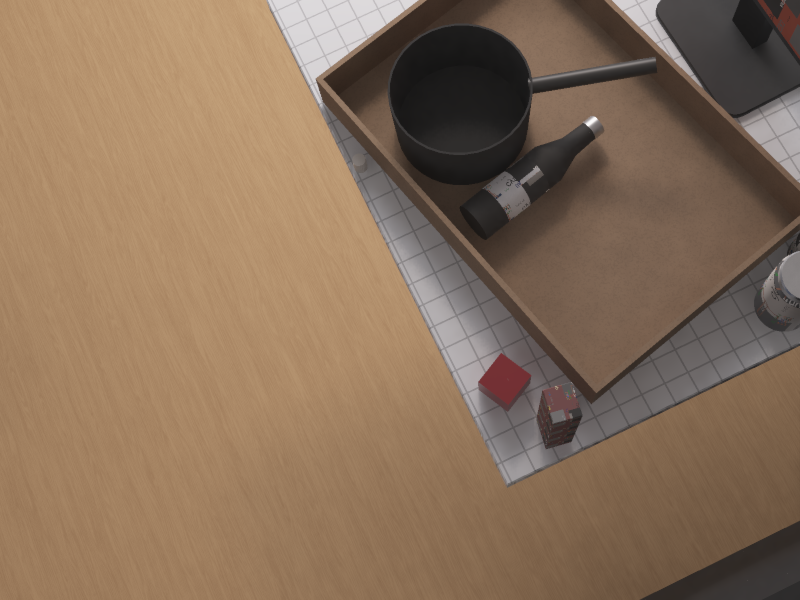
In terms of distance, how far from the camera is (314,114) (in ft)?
8.833

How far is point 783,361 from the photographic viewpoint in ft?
7.987

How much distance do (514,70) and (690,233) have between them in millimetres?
341

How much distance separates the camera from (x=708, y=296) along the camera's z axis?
1.465 m

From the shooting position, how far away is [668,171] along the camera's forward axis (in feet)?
5.233

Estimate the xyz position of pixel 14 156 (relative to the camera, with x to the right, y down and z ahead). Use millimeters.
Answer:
(-944, -351, 2724)

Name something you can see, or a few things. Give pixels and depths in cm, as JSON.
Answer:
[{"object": "box", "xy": [558, 415], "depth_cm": 131.6}, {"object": "bottle", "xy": [526, 180], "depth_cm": 154.5}]

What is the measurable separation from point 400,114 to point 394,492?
3.403 ft

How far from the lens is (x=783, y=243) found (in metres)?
1.553

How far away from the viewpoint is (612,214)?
1583 mm

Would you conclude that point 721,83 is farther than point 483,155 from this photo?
Yes

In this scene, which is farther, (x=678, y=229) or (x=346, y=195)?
(x=346, y=195)

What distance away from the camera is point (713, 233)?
61.56 inches

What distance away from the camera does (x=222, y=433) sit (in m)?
2.487

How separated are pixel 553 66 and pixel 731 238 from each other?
0.365m

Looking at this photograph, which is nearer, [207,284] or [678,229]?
[678,229]

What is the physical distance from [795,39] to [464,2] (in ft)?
1.613

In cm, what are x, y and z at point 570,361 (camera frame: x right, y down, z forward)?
(22.3, 8.0, 145.5)
